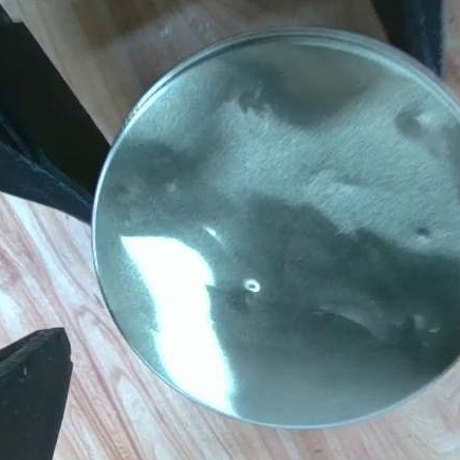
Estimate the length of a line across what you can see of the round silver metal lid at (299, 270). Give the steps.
Real span ≈ 8.0 cm
Edges: (299, 30), (299, 426)
Apparent span = 426 - 30 = 396 px
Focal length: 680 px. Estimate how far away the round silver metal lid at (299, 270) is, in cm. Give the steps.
Depth = focal length × real span / apparent span = 680 × 8.0 / 396 = 13.7 cm
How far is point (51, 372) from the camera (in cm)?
13.7
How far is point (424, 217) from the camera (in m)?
0.131
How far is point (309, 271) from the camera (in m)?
0.136
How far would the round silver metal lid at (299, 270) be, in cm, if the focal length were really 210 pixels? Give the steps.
Depth = focal length × real span / apparent span = 210 × 8.0 / 396 = 4.2 cm
